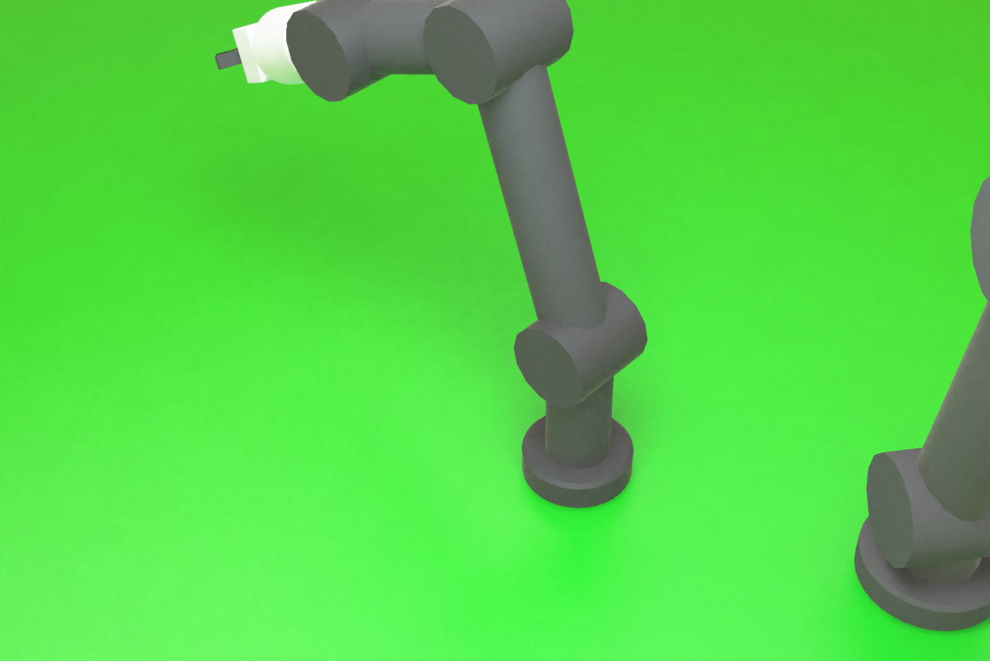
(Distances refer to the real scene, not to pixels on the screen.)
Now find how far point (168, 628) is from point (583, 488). 0.41 meters
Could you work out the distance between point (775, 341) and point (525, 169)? 0.49 meters
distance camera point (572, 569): 1.25 meters
